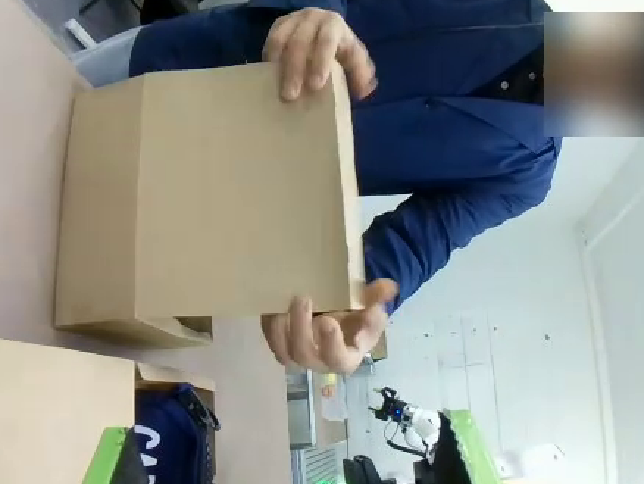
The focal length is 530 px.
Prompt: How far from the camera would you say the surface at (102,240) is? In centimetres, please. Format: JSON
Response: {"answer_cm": 42.9}

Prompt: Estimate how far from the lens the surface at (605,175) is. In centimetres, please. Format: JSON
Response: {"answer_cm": 309.3}

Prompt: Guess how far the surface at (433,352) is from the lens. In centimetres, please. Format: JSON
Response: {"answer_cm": 353.9}

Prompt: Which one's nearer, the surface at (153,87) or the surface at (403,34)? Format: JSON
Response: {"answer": "surface at (153,87)"}

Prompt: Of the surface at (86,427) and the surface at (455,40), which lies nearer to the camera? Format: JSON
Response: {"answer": "surface at (86,427)"}

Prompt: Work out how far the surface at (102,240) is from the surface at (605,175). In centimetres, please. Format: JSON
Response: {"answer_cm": 336.9}

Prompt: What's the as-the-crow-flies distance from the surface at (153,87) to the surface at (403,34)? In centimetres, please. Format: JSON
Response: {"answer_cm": 35.9}

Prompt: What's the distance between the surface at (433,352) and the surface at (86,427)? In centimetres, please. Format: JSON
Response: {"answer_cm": 339.9}

